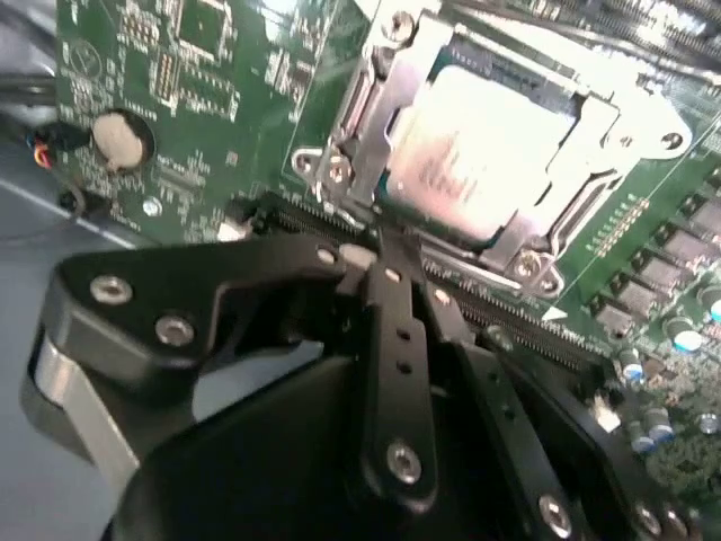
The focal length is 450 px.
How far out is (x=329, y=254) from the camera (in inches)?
4.40

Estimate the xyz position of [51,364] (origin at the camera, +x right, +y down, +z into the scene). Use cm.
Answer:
(-4.9, 1.5, 7.0)

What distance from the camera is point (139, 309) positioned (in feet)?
0.228

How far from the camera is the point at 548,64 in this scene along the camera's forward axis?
4.65 inches

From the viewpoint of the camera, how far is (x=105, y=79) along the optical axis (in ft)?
0.510

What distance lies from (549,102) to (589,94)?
1.0 cm

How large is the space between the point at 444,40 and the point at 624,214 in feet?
0.248

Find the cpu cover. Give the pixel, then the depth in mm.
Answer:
[363,107], 133 mm

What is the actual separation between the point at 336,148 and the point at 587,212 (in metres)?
0.080

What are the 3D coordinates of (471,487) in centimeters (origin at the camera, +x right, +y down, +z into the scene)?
(1.8, 3.6, 7.2)

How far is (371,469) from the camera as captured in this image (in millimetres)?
59

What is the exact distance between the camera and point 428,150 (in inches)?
5.23

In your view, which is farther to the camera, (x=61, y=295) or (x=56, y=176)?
(x=56, y=176)

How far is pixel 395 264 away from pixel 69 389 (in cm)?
8.1

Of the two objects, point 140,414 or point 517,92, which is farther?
point 517,92

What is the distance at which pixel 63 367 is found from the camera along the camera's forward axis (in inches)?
2.71

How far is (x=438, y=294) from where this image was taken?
12.5cm

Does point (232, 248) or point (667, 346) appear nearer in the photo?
point (232, 248)
